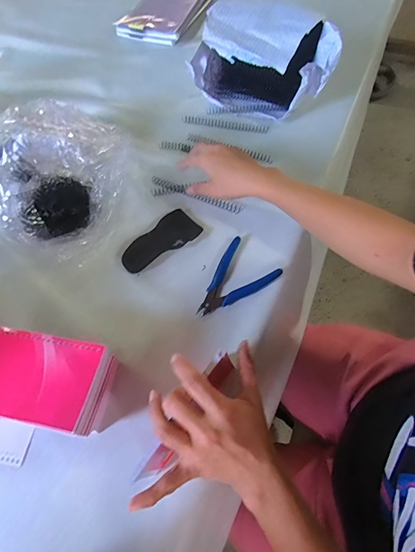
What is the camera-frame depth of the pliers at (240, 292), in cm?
44.2
